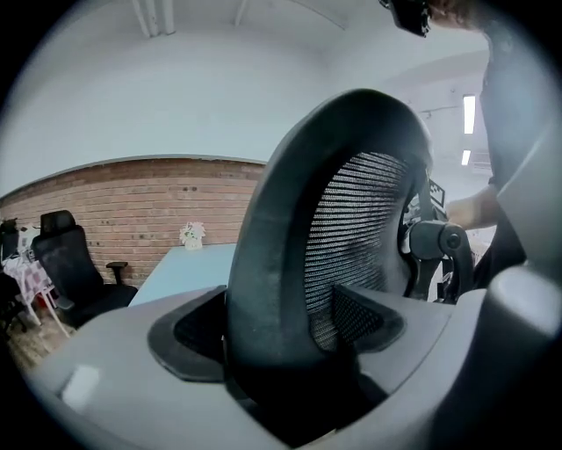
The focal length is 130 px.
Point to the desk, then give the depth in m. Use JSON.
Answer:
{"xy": [190, 268], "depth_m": 0.637}

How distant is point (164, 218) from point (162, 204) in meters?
0.11

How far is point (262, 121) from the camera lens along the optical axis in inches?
34.56

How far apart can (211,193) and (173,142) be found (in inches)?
18.06

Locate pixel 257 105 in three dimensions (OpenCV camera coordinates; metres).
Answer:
(-0.171, -0.915, 0.832)

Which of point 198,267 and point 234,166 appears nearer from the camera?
point 198,267

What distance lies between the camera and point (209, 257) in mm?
786

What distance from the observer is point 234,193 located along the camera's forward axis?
102.3 cm

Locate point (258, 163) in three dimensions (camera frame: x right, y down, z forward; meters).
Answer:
(-0.166, -0.469, 0.986)

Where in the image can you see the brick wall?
[132,198]

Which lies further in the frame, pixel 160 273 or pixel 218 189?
pixel 218 189

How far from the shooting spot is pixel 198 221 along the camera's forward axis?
36.83 inches

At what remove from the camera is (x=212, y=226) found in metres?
0.99

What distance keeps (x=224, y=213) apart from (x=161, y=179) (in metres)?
0.56

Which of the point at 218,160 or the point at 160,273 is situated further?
the point at 218,160

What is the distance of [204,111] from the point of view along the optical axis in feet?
2.27

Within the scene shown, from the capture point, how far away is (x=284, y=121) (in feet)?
3.11

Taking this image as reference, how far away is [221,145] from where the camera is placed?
31.60 inches

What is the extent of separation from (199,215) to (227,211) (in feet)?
0.73
